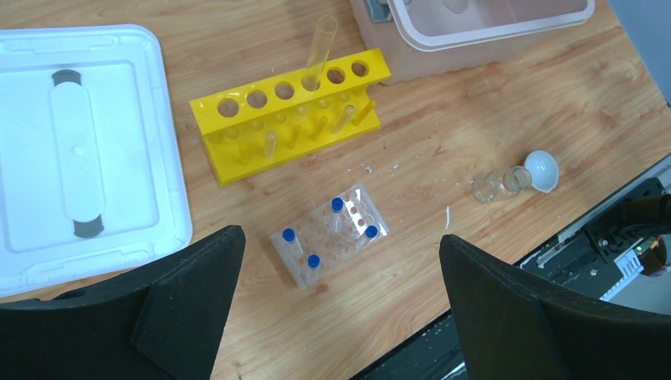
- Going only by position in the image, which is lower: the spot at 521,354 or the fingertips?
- the spot at 521,354
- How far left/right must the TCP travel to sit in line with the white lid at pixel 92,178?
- left by 29.2 centimeters
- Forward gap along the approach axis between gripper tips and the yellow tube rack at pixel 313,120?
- 28.5 centimeters
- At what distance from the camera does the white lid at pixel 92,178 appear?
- 39.2 centimeters
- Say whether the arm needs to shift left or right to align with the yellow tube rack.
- left
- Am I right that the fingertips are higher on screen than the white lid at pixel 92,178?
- no
